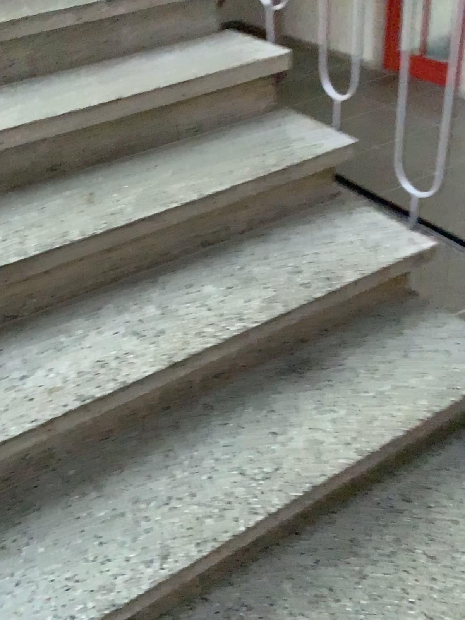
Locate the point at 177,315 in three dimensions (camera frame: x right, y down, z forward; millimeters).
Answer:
(-120, 12, 1345)

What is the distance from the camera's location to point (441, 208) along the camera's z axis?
4.38 metres

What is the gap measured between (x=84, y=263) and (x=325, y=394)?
61 cm

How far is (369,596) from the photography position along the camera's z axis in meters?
1.14

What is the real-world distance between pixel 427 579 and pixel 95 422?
70 centimetres

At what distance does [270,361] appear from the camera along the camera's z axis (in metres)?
1.44

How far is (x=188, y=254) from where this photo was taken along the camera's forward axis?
1537mm

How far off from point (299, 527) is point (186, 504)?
26 cm

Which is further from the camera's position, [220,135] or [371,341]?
[220,135]

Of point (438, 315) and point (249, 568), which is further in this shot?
point (438, 315)

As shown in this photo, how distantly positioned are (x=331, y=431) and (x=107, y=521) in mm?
472

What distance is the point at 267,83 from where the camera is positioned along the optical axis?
5.82ft

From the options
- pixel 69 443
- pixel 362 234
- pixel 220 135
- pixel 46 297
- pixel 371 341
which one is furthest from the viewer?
pixel 220 135

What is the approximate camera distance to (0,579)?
1.05m

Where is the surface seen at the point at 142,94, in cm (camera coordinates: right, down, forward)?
(-23, -54, 155)

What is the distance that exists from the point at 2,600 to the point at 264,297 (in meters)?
0.77

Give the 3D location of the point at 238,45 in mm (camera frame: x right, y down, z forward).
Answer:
(17, -781, 1831)

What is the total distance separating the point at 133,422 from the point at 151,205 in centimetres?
49

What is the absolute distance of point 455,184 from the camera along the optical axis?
15.0ft

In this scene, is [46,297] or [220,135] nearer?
[46,297]

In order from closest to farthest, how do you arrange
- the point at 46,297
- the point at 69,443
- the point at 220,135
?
the point at 69,443
the point at 46,297
the point at 220,135

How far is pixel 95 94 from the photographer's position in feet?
5.04

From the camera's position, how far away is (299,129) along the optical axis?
1704mm
